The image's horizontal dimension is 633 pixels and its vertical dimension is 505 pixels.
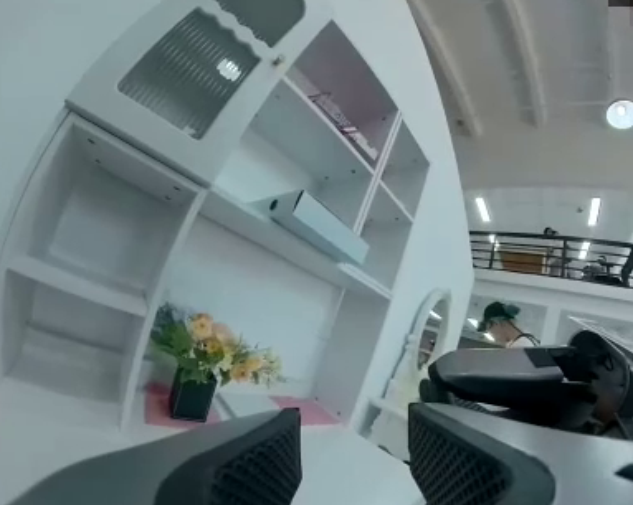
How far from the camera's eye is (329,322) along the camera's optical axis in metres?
1.021

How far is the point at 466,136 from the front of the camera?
4.836 metres

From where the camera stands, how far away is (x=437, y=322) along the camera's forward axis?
5.944 ft

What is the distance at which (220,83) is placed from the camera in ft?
1.520

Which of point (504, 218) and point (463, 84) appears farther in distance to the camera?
point (504, 218)

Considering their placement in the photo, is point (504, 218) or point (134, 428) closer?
point (134, 428)

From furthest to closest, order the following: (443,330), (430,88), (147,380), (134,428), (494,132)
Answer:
(494,132), (443,330), (430,88), (147,380), (134,428)

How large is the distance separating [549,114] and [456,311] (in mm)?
4614

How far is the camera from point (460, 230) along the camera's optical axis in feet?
6.679

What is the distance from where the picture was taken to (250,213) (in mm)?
537

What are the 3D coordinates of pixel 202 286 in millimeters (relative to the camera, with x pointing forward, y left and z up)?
(698, 331, -91)

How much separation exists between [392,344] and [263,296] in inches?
36.03

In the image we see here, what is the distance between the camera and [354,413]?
0.787m

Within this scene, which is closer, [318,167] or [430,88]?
[318,167]

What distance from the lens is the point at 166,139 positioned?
0.404 m

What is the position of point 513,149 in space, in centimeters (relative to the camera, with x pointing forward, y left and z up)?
(415.2, -395.8, 230.9)

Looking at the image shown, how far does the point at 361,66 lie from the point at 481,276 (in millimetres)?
4307

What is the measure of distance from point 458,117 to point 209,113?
5642 mm

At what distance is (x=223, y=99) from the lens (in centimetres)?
46.8

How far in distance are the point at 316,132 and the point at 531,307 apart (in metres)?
4.419

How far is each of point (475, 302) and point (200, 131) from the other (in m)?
4.819

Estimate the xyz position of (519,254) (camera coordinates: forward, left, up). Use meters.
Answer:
(3.743, -3.722, 0.068)

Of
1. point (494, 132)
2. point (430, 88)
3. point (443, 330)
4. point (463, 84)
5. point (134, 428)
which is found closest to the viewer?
point (134, 428)
